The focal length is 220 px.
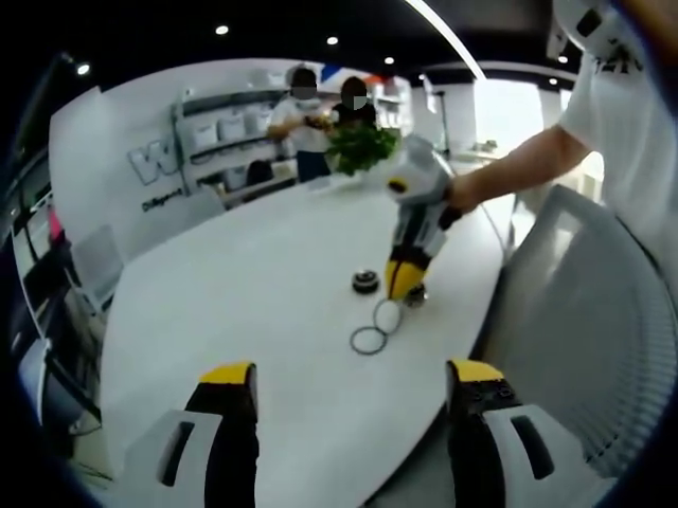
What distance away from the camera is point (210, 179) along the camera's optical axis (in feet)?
7.13

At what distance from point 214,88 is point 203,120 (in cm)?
45.8

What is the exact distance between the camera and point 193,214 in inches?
41.57

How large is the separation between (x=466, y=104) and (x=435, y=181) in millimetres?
5747

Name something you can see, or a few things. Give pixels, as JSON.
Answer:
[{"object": "held ring", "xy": [387, 316]}, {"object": "loose rubber ring", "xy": [368, 340]}]

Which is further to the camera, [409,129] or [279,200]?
[409,129]

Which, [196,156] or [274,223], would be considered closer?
[274,223]

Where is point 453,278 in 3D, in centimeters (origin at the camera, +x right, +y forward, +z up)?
(17.9, 34.3, -3.2)

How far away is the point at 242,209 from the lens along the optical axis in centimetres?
103.1

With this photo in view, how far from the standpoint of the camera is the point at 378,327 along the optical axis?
279 mm

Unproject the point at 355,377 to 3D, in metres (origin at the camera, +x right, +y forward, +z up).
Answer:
(0.010, 0.220, -0.127)

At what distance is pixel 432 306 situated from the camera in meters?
0.30

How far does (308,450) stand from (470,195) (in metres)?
0.35

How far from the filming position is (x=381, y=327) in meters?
0.28

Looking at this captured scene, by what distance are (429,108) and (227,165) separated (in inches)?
91.24

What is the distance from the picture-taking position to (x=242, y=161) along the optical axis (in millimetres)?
2396

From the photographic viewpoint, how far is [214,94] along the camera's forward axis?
142.4 cm
